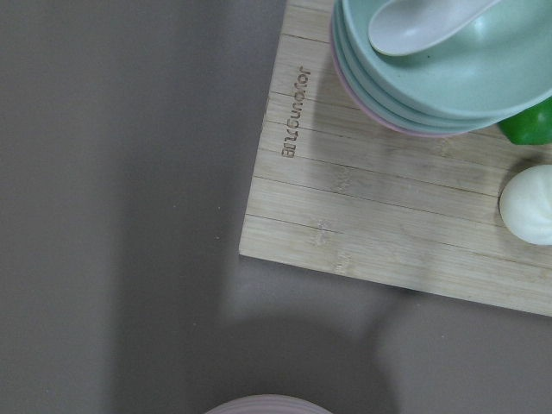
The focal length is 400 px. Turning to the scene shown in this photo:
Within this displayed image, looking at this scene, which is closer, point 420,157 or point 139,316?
point 420,157

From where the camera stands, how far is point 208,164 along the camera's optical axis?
33.1 cm

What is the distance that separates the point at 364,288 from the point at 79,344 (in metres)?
0.25

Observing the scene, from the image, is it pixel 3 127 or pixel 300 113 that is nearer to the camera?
pixel 300 113

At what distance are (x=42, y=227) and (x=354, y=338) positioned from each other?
0.28m

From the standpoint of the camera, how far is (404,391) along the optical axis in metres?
0.34

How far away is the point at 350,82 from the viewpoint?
0.24 metres

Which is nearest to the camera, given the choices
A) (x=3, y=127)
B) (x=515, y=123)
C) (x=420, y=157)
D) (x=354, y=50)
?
(x=354, y=50)

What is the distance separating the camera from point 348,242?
0.32 m

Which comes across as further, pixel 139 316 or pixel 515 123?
pixel 139 316

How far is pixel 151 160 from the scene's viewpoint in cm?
33.2

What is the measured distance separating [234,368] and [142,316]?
3.55 inches

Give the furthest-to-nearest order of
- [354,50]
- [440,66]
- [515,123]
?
[515,123], [440,66], [354,50]

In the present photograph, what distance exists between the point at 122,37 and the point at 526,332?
415 mm

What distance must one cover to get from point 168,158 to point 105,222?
3.00 inches

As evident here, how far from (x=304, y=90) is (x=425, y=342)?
23.2 centimetres

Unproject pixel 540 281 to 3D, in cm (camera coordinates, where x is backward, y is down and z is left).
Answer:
(-31.8, 6.1, -21.1)

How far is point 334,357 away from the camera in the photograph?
0.34 m

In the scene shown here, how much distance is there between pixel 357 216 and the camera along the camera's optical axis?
1.039 feet

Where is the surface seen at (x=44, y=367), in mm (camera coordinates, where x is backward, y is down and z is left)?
(-347, 142, 203)

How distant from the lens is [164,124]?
0.33 m

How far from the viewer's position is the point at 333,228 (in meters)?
0.32

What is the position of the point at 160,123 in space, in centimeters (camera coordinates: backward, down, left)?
(-32.9, -6.8, 9.6)
